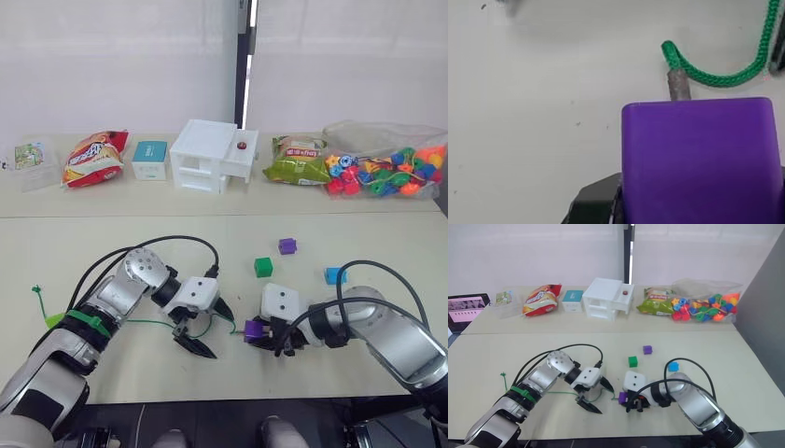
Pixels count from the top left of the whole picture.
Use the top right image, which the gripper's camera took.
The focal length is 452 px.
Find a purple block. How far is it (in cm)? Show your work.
Pixel: (701, 177)
Opposite edges: (623, 182), (781, 173)
Apparent size = sqrt((781 - 623)**2 + (182 - 173)**2) = 158 px
Actual size ~ 2.8 cm
Depth = focal length * actual size / apparent size = 452 * 2.8 / 158 = 8.0 cm
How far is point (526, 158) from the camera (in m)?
0.11
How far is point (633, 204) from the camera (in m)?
0.08
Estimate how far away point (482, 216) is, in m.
0.11
